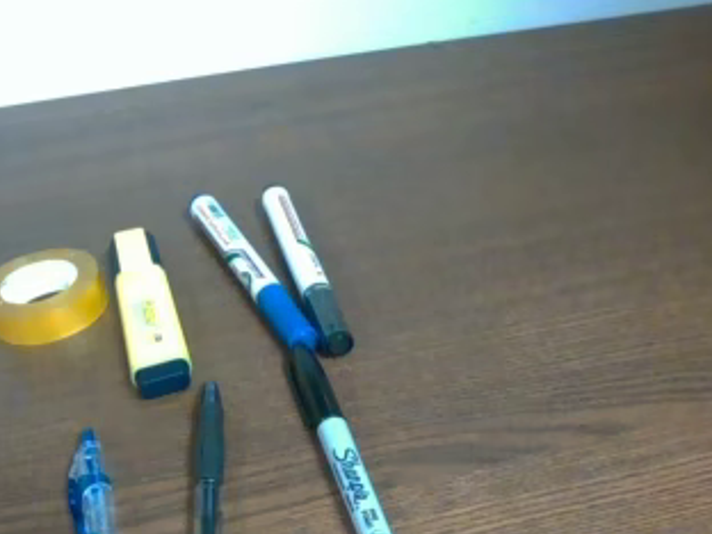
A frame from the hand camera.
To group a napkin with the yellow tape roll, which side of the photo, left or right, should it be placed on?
Left
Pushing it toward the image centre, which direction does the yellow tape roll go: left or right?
Right
